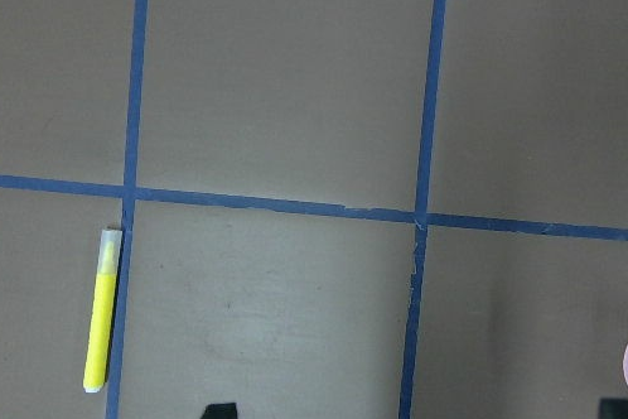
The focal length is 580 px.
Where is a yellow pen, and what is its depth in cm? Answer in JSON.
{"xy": [100, 312], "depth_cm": 47.0}
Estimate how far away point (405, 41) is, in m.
0.47
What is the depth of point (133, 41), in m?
0.47
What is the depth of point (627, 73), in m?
0.47
